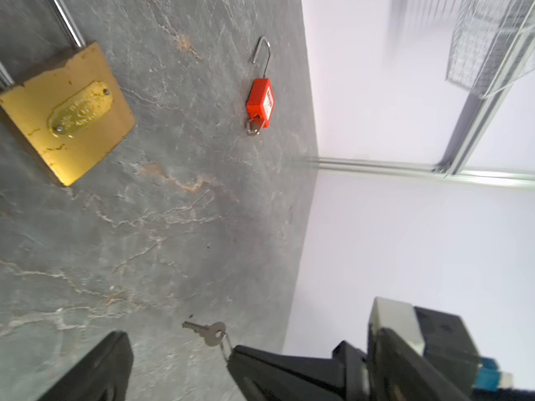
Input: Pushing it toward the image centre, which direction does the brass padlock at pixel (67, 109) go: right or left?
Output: right
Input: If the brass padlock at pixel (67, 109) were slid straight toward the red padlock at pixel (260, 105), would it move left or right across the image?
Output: right
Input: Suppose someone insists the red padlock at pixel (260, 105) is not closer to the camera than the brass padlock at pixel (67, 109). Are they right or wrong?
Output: right
